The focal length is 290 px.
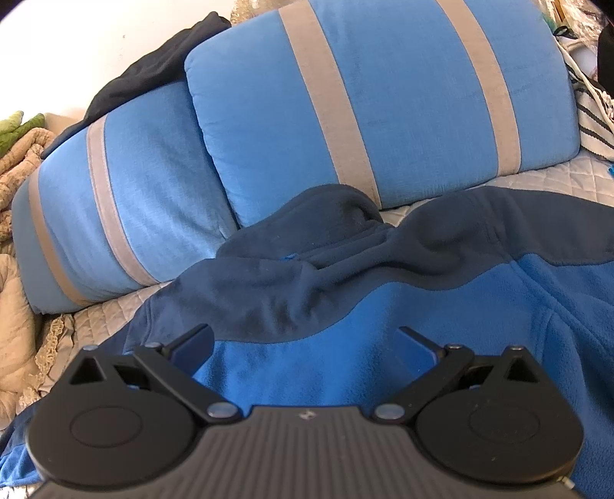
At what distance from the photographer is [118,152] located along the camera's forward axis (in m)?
0.381

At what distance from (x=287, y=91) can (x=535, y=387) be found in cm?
38.0

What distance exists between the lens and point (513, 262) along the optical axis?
0.664 feet

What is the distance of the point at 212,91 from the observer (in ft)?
1.133

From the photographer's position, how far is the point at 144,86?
0.366 m

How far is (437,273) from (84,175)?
22.48 inches

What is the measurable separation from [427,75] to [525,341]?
316mm

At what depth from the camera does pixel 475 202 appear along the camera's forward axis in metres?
0.250

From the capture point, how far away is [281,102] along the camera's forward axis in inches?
13.04

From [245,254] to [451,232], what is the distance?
235 millimetres

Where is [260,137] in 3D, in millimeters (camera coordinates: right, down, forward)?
(-63, -164, 355)

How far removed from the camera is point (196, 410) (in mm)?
56

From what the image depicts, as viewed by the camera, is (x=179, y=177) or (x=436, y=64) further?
(x=179, y=177)

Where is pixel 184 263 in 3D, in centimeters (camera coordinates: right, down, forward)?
(-20.2, 0.4, 44.1)

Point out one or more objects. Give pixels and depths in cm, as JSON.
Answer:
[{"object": "pale quilted bedspread", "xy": [537, 184], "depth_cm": 27.9}]

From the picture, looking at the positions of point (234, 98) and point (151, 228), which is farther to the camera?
point (151, 228)

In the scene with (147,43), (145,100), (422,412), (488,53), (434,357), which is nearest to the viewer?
(422,412)

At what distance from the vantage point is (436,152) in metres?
0.325
